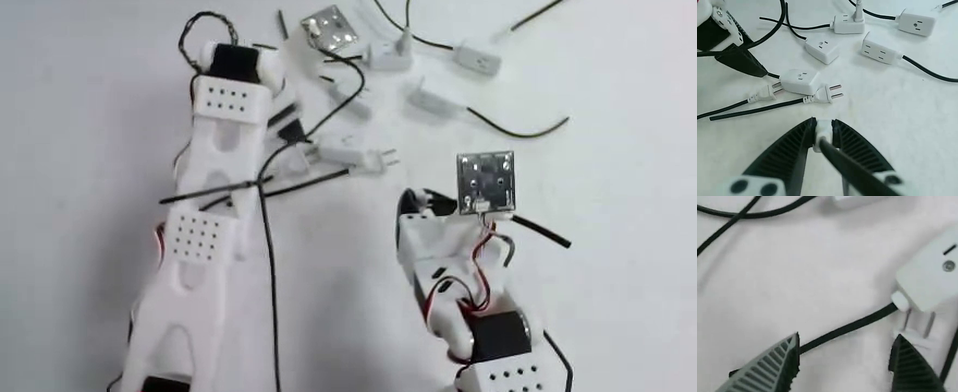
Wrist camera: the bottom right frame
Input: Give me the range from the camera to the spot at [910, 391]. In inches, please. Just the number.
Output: 3.7
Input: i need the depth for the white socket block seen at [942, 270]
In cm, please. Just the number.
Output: 11.0
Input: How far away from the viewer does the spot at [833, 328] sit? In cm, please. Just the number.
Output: 13.9
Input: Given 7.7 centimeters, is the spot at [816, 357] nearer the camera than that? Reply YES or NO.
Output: NO
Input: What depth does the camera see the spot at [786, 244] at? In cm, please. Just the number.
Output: 13.0
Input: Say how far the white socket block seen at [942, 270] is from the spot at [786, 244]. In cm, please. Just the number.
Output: 7.6
